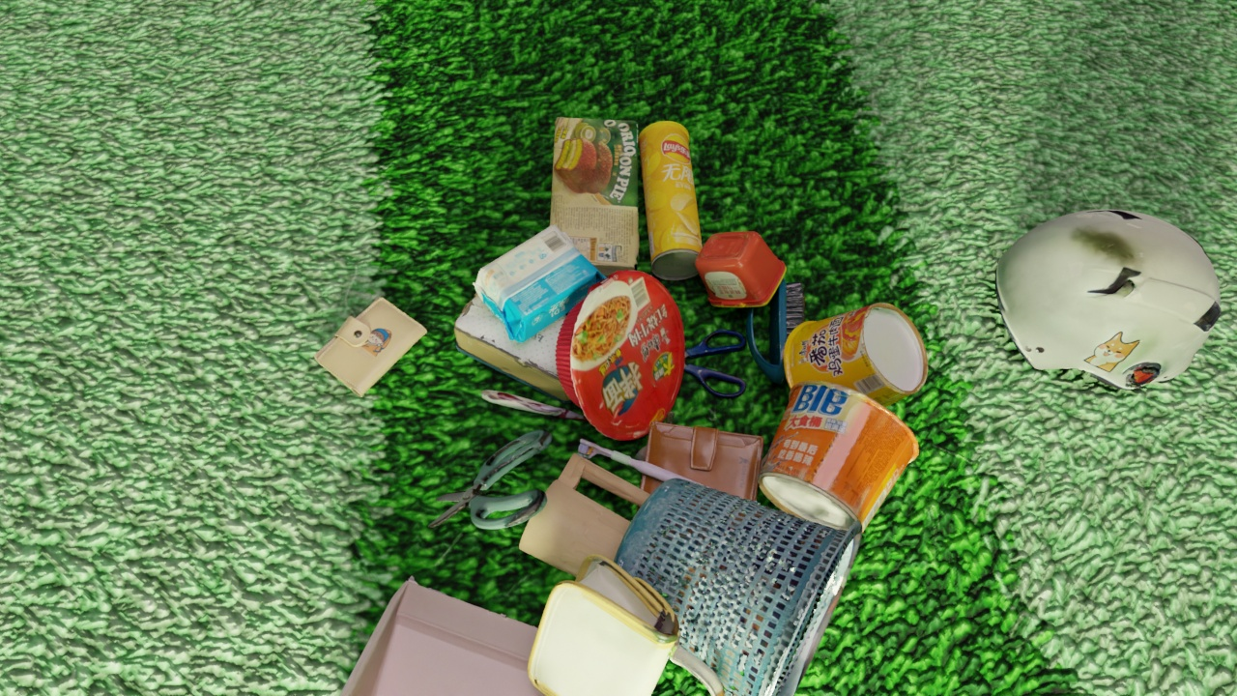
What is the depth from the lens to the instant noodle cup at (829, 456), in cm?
94.2
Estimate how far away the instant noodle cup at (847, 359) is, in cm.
101.9
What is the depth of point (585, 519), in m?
0.92
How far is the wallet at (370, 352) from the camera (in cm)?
107.7
